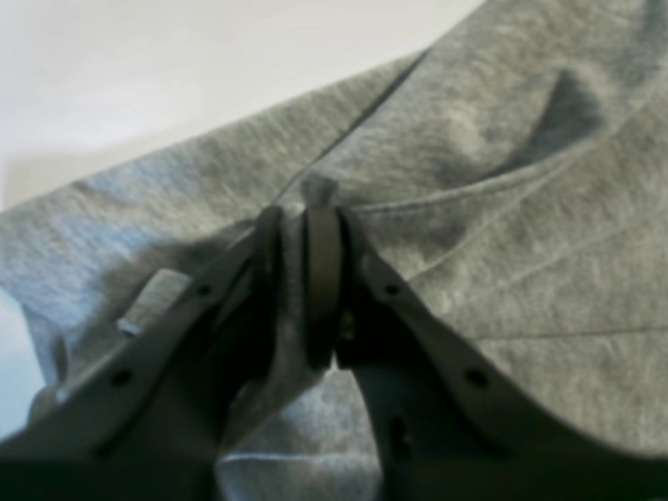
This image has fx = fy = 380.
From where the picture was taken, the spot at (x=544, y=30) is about 0.13 m away.
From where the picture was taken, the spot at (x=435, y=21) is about 0.14 m away.
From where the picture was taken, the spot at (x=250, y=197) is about 0.12 m away.
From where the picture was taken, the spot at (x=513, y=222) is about 0.13 m away.
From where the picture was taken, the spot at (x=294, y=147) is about 0.12 m away.
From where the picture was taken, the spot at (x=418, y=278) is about 0.13 m away.
